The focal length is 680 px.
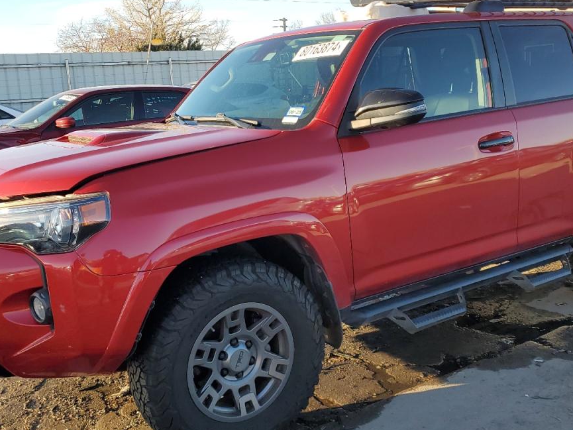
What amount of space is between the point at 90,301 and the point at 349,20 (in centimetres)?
262

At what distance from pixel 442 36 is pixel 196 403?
2386mm

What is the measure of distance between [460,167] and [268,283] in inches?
51.4

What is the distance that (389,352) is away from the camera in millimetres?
4135

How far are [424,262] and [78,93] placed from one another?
6617 mm

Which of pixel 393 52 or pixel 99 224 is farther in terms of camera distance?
pixel 393 52

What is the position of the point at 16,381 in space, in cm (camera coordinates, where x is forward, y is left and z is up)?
(392, 153, -94)

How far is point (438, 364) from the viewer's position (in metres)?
3.92

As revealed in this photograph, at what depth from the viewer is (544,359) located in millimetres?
3878

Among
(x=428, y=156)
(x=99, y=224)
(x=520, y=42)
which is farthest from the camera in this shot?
(x=520, y=42)

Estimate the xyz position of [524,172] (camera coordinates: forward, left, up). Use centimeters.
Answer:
(390, -138, 25)

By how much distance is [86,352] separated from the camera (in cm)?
270

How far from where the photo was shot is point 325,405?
3.50 m

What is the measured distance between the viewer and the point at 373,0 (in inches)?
201

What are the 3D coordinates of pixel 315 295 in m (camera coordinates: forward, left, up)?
(3.25, -0.14, -0.38)

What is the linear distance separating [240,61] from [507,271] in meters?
2.05

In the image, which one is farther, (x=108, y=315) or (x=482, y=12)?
(x=482, y=12)

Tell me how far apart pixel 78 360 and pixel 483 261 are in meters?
2.31

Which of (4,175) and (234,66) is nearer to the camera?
(4,175)

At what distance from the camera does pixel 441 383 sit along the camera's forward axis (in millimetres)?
3646

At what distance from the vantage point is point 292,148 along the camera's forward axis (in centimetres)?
310

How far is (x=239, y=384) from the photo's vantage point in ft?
9.87

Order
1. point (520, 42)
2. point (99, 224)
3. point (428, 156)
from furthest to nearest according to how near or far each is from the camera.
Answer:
point (520, 42) → point (428, 156) → point (99, 224)
